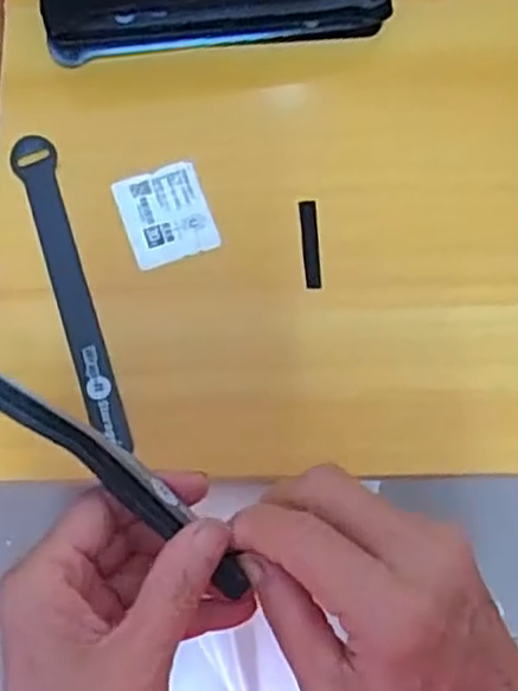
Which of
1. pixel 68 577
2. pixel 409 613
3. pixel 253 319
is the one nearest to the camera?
pixel 409 613

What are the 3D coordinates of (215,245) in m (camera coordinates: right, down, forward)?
(-0.025, -0.056, 0.454)

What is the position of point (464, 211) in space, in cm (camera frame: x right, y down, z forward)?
(11.7, -7.6, 47.2)

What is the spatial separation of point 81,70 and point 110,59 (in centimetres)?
2.2

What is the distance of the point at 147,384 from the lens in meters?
0.43

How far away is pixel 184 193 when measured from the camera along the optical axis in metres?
0.47

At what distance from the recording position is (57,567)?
24.6 centimetres

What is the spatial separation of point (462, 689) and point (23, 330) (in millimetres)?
302

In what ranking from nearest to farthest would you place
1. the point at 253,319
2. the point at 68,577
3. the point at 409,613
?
1. the point at 409,613
2. the point at 68,577
3. the point at 253,319

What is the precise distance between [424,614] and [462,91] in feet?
1.29

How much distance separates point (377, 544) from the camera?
241 millimetres

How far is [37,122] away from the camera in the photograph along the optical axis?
0.48 metres

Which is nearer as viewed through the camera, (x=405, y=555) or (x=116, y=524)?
(x=405, y=555)

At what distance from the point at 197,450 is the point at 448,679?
21.3 centimetres

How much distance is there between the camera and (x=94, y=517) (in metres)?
0.27

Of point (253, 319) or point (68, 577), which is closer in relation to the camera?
point (68, 577)

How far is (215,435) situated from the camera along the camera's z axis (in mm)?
422

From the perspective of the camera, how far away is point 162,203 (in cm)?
46.3

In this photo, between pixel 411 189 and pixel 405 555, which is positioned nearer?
pixel 405 555

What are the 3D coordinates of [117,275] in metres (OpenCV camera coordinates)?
(-0.079, -0.039, 0.445)

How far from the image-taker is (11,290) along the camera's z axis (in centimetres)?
44.3

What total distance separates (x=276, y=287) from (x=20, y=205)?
15.5 cm

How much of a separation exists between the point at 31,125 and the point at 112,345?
15.1 centimetres
